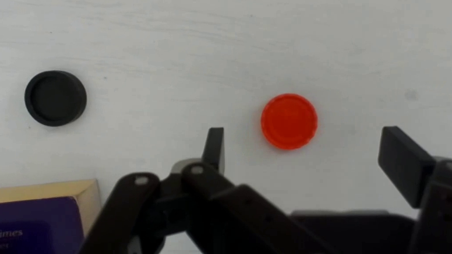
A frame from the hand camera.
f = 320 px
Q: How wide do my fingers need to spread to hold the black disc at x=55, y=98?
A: 3.3cm
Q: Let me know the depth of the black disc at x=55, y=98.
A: 18.4cm
